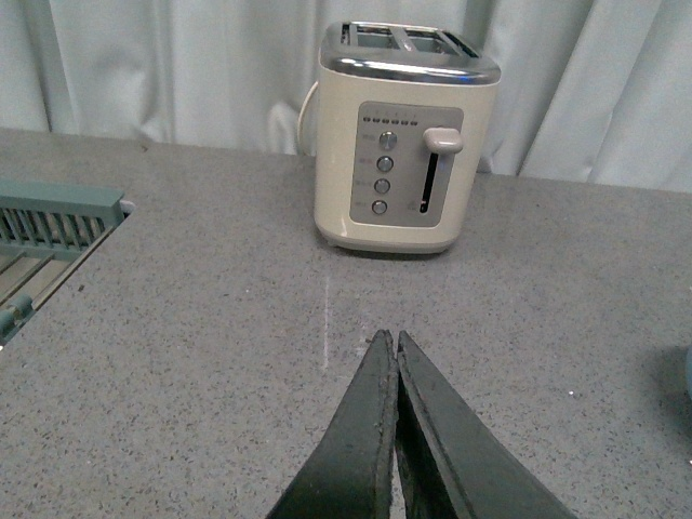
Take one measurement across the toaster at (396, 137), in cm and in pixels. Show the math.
Physical span: about 14.2 cm
Edges: (317, 134), (481, 141)
Apparent span = sqrt((481 - 317)^2 + (141 - 134)^2) = 164 px
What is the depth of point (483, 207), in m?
0.56
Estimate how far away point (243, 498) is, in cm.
23.7
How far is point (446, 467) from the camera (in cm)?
6.2
